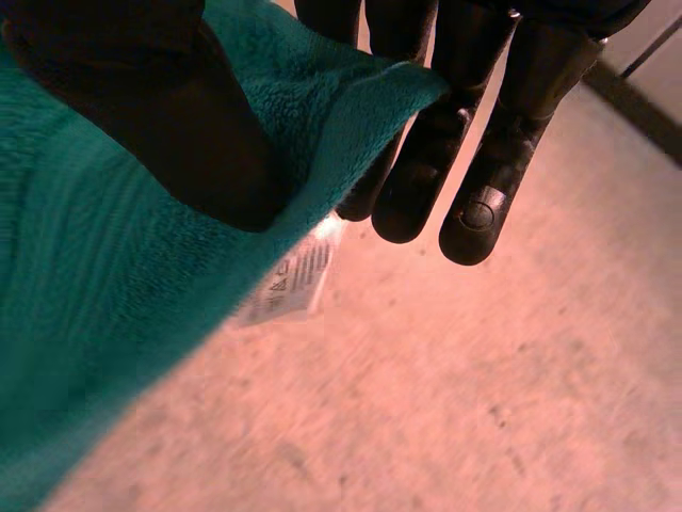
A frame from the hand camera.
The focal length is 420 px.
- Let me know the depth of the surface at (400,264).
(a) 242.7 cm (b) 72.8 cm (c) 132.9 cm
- b
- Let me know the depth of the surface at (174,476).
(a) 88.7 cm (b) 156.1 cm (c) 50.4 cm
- c
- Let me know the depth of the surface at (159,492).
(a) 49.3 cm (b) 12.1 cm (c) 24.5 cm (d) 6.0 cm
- a
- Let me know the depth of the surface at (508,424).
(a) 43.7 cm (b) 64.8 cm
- b
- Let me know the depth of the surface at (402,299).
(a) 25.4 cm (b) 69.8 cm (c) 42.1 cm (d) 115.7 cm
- b
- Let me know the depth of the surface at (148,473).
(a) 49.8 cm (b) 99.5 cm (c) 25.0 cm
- a
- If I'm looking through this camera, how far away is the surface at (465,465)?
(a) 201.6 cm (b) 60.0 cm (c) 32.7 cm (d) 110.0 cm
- b
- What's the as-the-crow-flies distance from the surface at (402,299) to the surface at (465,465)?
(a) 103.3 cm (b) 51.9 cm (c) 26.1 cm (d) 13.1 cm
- c
